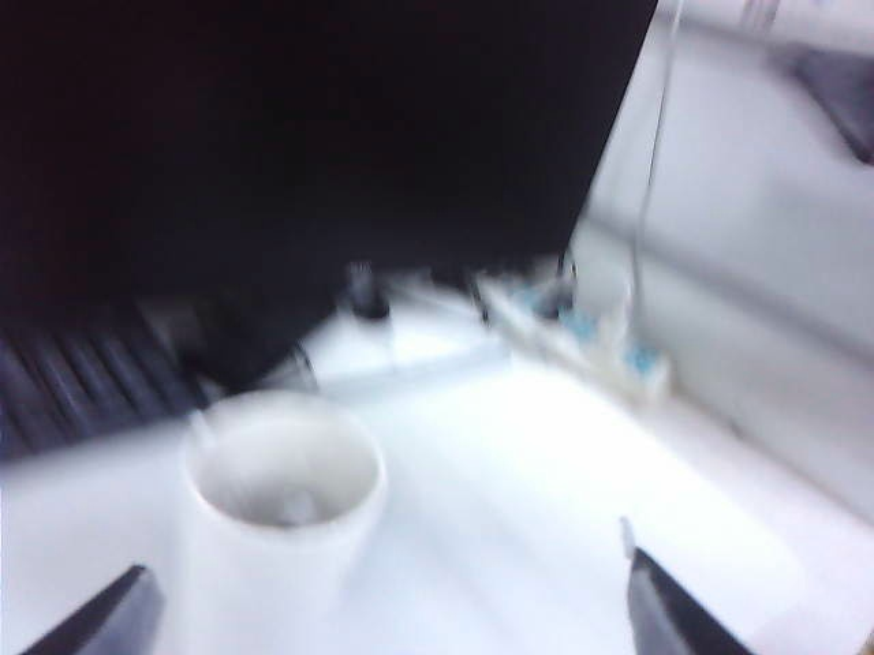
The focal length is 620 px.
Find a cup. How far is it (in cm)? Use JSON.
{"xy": [283, 497], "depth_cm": 30.1}
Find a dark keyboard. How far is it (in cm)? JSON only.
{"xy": [89, 378], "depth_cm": 42.4}
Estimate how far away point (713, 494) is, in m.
0.53
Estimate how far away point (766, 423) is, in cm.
71.4
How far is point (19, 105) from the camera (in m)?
0.30
